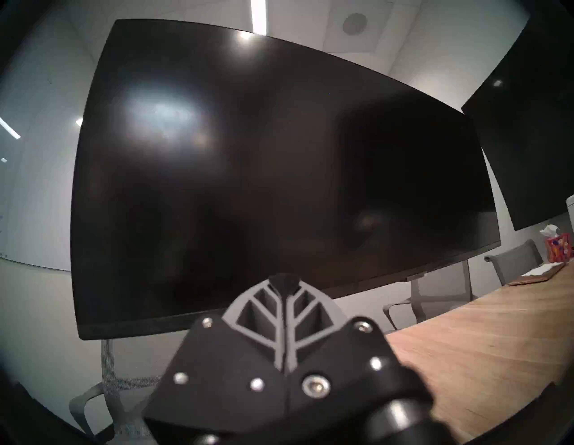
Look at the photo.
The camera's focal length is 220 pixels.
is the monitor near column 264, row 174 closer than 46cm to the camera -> Yep.
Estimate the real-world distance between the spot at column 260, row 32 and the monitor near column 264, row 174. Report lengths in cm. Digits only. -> 208.8
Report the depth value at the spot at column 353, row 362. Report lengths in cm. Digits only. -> 5.8
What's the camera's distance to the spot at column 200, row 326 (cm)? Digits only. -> 7.5
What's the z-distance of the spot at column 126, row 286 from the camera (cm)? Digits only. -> 17.0
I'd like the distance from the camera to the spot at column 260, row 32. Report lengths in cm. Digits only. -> 163.2
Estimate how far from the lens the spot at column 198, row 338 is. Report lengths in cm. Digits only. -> 6.9
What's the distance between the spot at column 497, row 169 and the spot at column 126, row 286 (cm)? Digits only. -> 185.4
